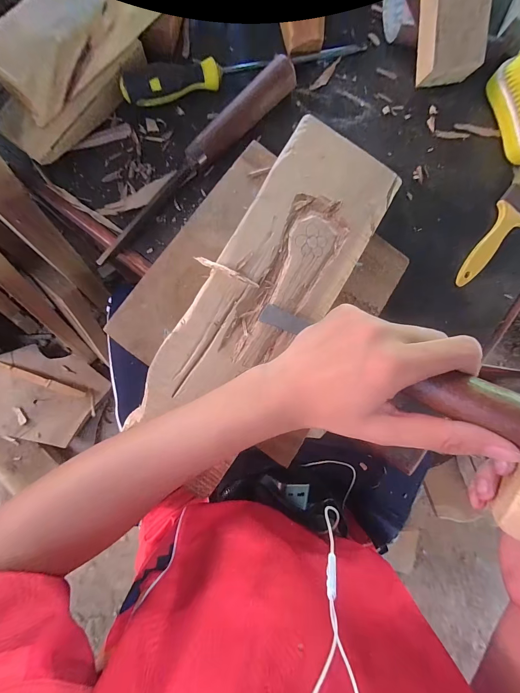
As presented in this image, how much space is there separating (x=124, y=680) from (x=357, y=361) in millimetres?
227

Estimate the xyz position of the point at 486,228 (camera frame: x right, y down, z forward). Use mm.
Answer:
(275, -143, 365)

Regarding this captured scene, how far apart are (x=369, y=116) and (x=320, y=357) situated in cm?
33.7

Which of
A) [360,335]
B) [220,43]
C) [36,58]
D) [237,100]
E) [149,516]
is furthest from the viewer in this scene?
[149,516]

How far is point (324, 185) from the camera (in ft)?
0.982

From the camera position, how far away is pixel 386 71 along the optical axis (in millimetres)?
364

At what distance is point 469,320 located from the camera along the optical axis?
36.2 cm

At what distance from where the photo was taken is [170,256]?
305 mm

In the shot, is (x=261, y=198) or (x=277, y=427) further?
(x=261, y=198)

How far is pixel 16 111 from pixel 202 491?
397 millimetres

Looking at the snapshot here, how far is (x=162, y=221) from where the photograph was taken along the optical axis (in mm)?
329

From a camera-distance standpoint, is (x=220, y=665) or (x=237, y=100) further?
(x=237, y=100)

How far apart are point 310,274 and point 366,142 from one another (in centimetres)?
20.1

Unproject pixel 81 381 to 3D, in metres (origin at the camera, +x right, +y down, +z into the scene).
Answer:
(-0.553, 0.108, 0.930)

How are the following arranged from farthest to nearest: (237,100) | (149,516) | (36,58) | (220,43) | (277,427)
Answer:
(149,516)
(220,43)
(237,100)
(36,58)
(277,427)

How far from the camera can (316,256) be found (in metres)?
0.294

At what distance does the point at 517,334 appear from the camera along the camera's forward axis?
1.135 metres

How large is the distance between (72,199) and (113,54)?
0.475ft

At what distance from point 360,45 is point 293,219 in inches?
10.32

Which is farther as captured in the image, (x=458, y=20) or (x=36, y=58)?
(x=458, y=20)

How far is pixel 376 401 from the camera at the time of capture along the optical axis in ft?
0.591

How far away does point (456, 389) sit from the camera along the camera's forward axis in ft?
0.570

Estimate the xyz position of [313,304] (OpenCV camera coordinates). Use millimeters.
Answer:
(52, -41, 292)
